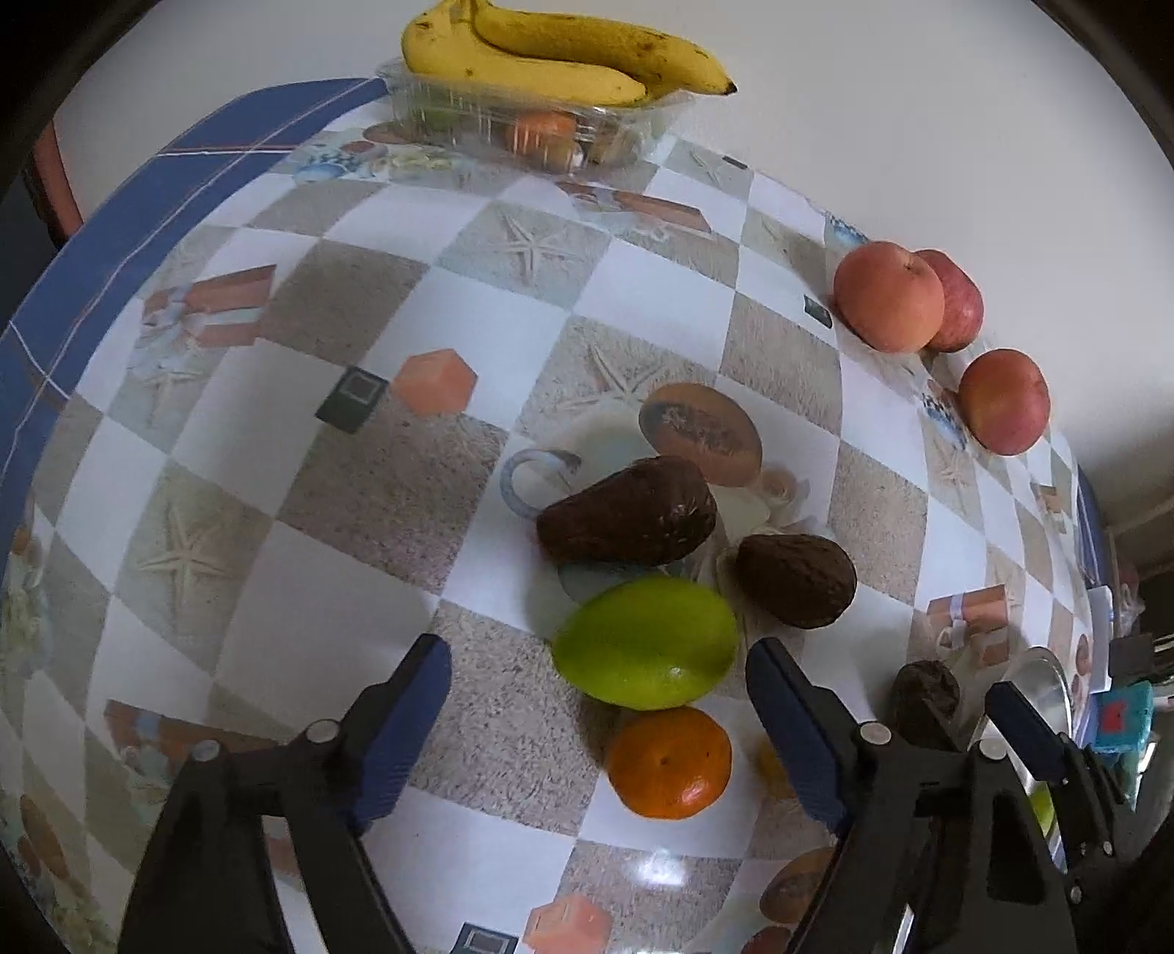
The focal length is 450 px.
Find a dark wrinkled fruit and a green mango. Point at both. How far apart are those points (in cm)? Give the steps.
Dark wrinkled fruit: pixel (654, 511), depth ~ 12.9 cm
Green mango: pixel (654, 641), depth ~ 11.3 cm
Difference in the image plane ~ 3.4 cm
Depth difference = 12.9 - 11.3 = 1.6 cm
Total distance = sqrt(difference in the image plane**2 + depth difference**2) = sqrt(3.4**2 + 1.6**2) = 3.8 cm
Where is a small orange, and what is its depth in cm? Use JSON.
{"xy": [670, 763], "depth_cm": 10.8}
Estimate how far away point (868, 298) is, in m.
0.198
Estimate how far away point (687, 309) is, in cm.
19.0
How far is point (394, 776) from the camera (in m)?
0.071
